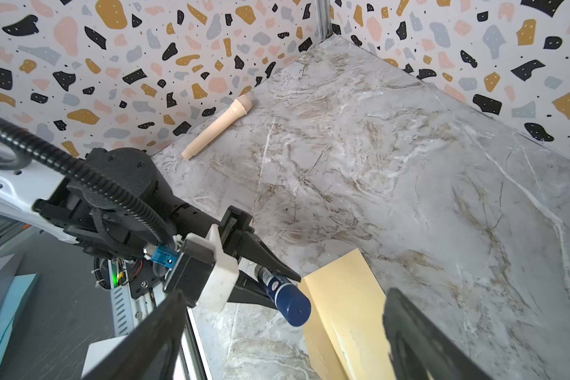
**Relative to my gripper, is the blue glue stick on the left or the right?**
right

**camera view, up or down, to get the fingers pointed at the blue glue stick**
down

